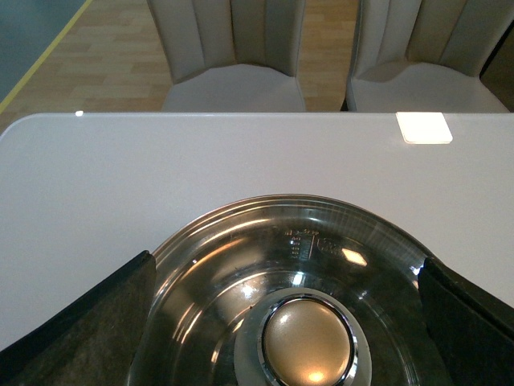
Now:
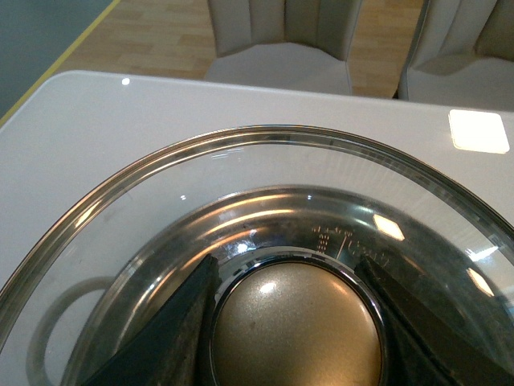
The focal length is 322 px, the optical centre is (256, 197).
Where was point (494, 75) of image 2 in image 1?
[425, 77]
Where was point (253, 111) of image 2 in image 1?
[217, 135]
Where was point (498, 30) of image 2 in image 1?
[422, 39]
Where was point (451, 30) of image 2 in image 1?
[384, 41]
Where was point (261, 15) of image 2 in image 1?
[211, 41]
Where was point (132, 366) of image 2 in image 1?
on the gripper
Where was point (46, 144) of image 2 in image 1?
[19, 188]
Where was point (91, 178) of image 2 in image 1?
[71, 215]
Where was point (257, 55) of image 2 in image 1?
[212, 78]
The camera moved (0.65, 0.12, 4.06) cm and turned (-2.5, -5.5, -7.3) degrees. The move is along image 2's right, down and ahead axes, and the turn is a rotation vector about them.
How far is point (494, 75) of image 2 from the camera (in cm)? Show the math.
Same point in image 1: (425, 77)
Lens distortion: small
With the camera's turn undone = (425, 77) rotated by (2.5, 5.5, 7.3) degrees = (486, 79)
Disparity in x = 486 - 494 = -8 px, too small to triangulate
Depth ≈ 95.6 cm
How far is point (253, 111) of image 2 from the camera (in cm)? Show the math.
Same point in image 1: (217, 135)
Lens distortion: small
With the camera's turn undone = (217, 135) rotated by (2.5, 5.5, 7.3) degrees = (257, 118)
Disparity in y = 118 - 111 = 7 px, too small to triangulate
Depth ≈ 48.8 cm
